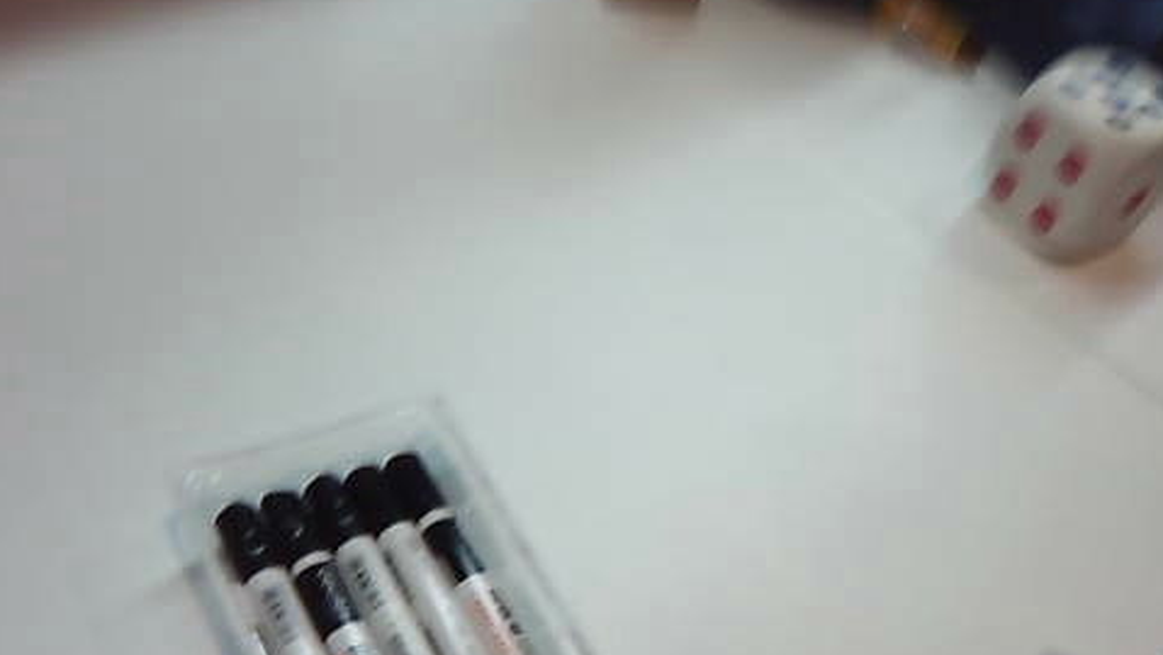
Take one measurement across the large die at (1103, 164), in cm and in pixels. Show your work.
Actual size ≈ 9.5 cm
Edges: (1020, 102), (1152, 201)
Size in pixels = √((1152 − 1020)² + (201 − 102)²) = 165 px
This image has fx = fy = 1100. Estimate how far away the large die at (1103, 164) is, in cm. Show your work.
Depth = focal length × actual size / size in pixels = 1100 × 9.5 / 165 = 63.3 cm
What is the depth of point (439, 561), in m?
0.407
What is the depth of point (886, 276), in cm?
60.2
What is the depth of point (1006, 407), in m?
0.556
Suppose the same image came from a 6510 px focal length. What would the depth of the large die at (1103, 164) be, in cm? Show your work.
Depth = focal length × actual size / size in pixels = 6510 × 9.5 / 165 = 374.8 cm
